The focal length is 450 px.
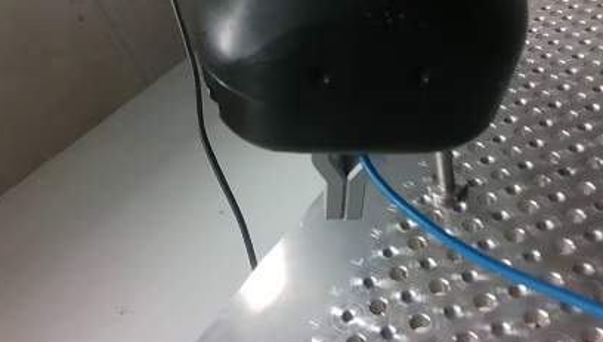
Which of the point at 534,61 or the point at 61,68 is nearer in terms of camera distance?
the point at 534,61

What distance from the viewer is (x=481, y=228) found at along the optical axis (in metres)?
0.216

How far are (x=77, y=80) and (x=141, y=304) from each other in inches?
56.47

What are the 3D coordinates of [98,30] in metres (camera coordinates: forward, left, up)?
(2.270, 1.000, 0.691)

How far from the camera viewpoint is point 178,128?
202.1 centimetres

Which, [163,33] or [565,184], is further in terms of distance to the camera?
[163,33]

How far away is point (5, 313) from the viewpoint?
136.8 cm

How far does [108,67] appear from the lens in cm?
234.5

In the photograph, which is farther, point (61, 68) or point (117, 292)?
point (61, 68)

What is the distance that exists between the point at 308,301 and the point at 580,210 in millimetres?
134

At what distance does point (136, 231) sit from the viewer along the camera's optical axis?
1497mm

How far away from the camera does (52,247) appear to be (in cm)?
157.2

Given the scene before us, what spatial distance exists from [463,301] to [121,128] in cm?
223.4

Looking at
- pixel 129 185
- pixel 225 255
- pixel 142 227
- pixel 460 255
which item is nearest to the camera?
pixel 460 255

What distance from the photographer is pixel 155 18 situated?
2.508 m

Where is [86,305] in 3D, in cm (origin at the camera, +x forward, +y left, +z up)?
(128.7, 61.3, -38.4)

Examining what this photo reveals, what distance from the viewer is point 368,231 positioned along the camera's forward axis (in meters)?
0.237

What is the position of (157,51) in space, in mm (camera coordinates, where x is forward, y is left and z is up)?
(2549, 800, 664)

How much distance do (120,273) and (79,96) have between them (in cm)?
123.9

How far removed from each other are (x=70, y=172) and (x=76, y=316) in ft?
2.993

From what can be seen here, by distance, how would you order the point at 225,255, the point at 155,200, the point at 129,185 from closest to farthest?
the point at 225,255
the point at 155,200
the point at 129,185

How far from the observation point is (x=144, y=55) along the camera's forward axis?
249.4 centimetres

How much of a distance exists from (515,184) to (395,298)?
0.297ft
